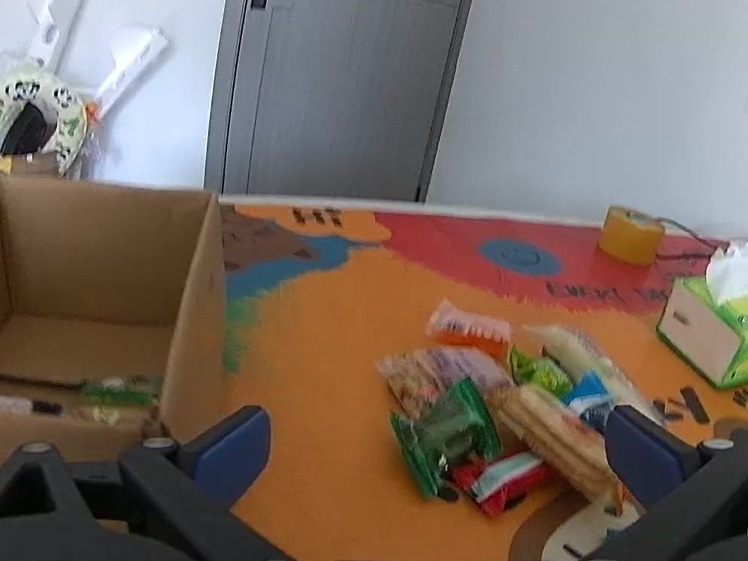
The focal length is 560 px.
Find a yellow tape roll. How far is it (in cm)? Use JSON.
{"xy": [631, 235], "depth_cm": 66.2}
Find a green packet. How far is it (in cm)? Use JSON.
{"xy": [455, 429], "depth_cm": 28.4}
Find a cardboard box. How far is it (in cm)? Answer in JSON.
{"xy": [30, 286], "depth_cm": 29.5}
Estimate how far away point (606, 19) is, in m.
1.265
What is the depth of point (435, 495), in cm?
28.1
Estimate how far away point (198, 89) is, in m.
1.715
